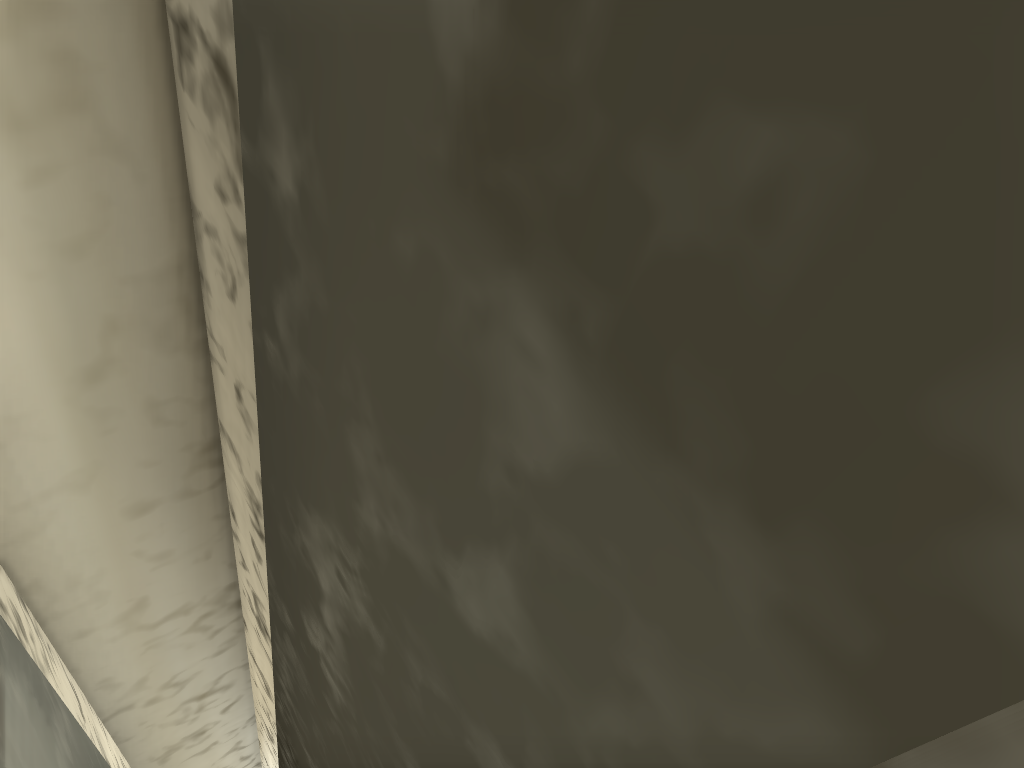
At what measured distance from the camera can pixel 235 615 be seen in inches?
23.36

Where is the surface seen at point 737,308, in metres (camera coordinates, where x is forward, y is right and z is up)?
(0.096, 0.030, 0.010)

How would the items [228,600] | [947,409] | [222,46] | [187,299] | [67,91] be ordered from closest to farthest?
[947,409]
[222,46]
[67,91]
[187,299]
[228,600]

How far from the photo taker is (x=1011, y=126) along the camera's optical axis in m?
0.065

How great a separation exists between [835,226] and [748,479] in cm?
3.9

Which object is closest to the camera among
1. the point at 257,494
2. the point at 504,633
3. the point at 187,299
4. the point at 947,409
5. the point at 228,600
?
the point at 947,409

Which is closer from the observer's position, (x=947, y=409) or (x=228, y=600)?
(x=947, y=409)

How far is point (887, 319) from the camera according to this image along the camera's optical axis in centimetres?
8.0

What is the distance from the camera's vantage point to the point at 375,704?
33.1 cm

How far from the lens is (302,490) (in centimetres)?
30.9

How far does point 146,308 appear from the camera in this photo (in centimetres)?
32.3

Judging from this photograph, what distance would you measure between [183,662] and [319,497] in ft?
1.337

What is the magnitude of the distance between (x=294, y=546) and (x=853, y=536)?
310 mm

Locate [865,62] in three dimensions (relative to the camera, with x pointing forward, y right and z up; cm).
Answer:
(7.3, 3.6, 3.2)

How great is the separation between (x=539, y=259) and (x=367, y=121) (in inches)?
2.37

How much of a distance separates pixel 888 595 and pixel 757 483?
2.1cm

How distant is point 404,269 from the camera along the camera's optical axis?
0.548ft

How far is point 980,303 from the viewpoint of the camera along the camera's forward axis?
72mm

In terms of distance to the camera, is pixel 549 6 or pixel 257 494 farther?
pixel 257 494

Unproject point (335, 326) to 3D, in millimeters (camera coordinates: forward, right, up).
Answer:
(214, -52, 17)

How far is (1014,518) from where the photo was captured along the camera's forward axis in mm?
76

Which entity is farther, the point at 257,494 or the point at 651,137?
the point at 257,494

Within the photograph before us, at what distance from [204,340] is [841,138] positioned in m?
0.336
